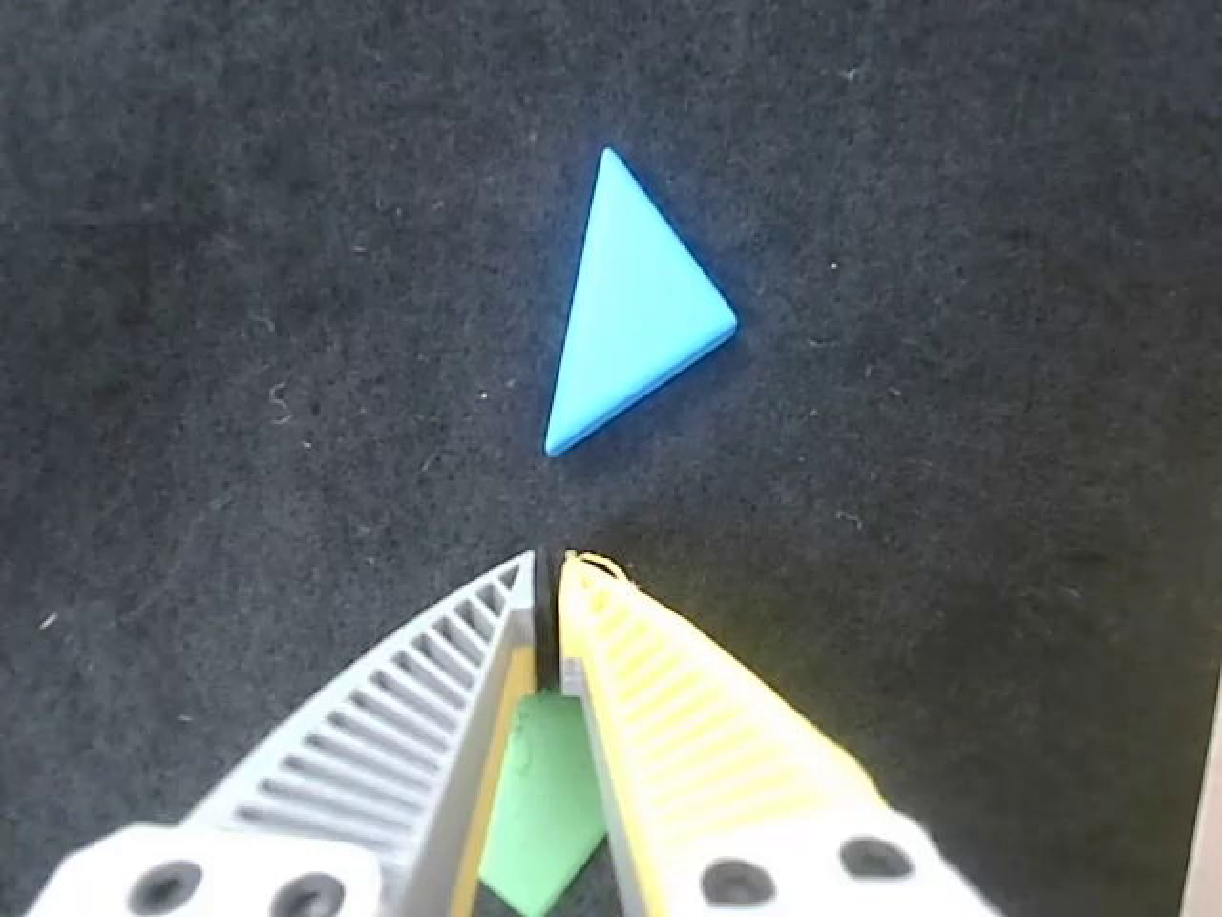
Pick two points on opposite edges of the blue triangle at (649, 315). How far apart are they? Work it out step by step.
Physical size: about 2.4 cm
Endpoints: (572, 300), (733, 332)
Size in the image = sqrt((733 - 572)^2 + (332 - 300)^2) = 164 px
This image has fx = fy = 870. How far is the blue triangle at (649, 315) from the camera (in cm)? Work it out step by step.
Distance = focal length * physical size / size in the image = 870 * 2.4 / 164 = 12.7 cm
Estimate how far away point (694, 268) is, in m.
0.126
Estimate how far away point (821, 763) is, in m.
0.088
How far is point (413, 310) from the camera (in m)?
0.138
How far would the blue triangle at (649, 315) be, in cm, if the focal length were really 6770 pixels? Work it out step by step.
Distance = focal length * physical size / size in the image = 6770 * 2.4 / 164 = 99.1 cm
